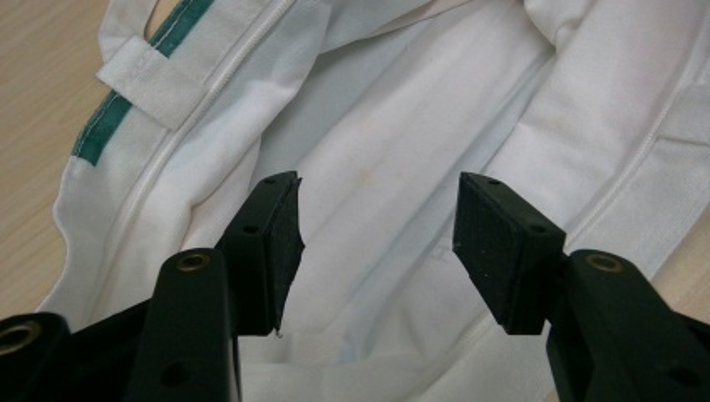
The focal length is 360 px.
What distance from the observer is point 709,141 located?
134mm

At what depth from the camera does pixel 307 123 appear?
0.213 meters

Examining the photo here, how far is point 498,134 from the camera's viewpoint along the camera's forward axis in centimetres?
18.3

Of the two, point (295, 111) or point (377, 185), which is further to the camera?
point (295, 111)

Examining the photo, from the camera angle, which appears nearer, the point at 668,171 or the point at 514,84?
the point at 668,171

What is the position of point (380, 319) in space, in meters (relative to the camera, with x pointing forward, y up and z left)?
(0.146, -0.047, -0.011)

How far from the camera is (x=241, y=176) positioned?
6.84 inches

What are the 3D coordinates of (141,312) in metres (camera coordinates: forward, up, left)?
(0.070, -0.021, 0.041)

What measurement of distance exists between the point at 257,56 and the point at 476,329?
15.2 cm

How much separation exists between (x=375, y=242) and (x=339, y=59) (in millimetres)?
116

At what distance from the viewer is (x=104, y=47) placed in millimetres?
200

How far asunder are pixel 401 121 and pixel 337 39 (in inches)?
2.20

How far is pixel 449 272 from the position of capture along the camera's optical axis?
142 millimetres

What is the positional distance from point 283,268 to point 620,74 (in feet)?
0.568

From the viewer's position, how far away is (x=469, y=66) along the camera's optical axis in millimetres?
208

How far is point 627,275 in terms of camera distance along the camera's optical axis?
6.9 centimetres

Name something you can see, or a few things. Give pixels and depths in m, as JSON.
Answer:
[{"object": "white bag", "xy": [385, 126], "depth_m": 0.203}]

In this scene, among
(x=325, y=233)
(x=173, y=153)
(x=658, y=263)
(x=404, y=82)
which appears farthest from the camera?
(x=404, y=82)
